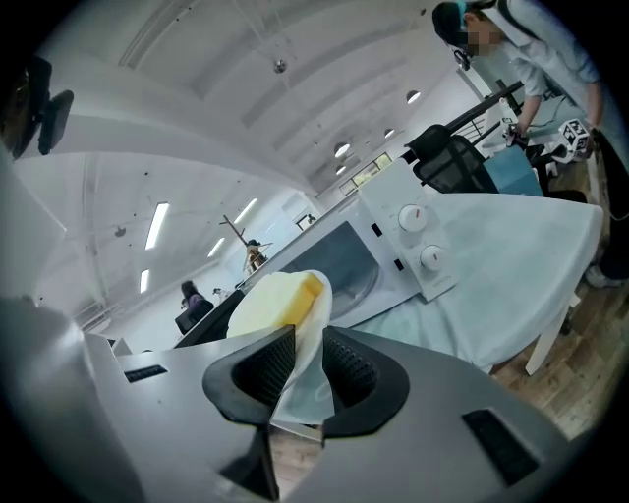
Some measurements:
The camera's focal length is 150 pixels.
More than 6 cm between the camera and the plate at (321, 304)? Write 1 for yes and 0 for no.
1
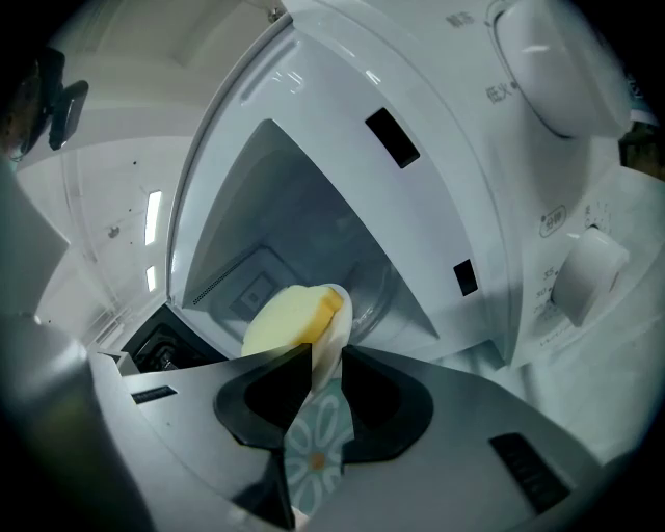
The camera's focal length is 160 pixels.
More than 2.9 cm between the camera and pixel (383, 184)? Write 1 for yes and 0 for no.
1
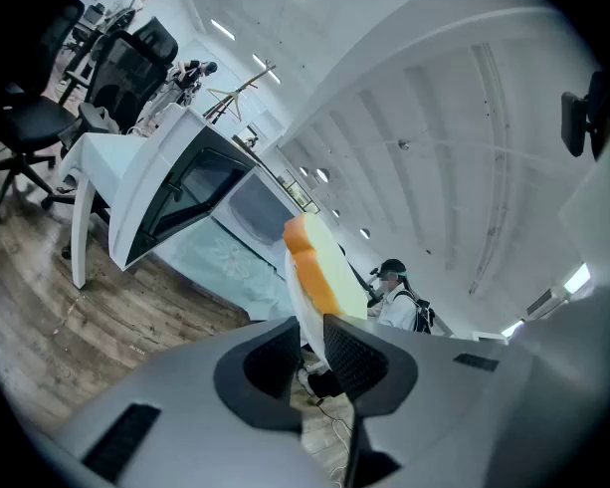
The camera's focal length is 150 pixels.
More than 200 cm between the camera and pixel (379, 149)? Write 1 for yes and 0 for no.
1
